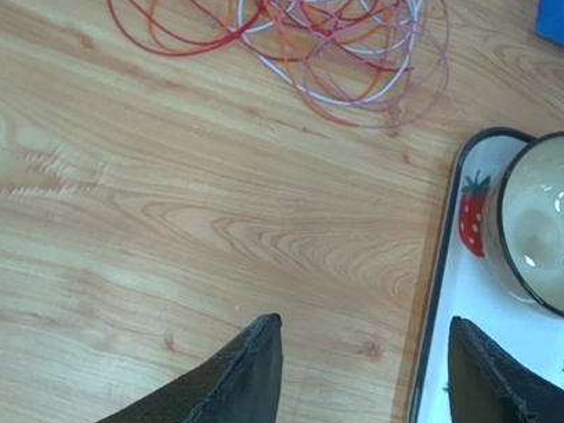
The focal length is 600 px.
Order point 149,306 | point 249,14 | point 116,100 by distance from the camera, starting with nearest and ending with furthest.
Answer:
point 149,306 < point 116,100 < point 249,14

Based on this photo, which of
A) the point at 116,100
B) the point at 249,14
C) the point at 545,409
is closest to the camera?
the point at 545,409

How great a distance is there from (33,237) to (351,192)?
0.201 m

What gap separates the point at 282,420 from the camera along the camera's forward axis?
1.231ft

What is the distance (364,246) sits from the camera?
1.350ft

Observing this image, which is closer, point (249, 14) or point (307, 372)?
point (307, 372)

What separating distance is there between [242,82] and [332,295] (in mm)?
157

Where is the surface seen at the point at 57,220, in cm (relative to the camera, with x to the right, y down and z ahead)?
(-13.2, 0.6, 37.8)

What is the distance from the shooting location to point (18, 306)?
36.4 cm

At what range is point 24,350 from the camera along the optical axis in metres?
0.359

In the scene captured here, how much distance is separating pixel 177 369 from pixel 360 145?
0.641 feet

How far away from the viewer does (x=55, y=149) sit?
0.388 m

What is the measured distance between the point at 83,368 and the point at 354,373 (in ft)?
0.547

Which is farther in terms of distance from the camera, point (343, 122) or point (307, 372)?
point (343, 122)

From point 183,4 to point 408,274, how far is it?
23.9 cm

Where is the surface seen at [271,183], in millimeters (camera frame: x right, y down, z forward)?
(-5, -18, 409)

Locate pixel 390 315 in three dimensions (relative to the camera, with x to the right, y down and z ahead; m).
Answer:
(0.076, 0.072, 0.404)

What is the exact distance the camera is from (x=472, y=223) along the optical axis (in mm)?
425

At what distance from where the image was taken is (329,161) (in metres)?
0.421

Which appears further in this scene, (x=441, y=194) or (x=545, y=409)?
(x=441, y=194)

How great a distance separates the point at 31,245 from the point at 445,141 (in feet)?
0.943

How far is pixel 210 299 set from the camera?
0.385m

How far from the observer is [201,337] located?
0.378m
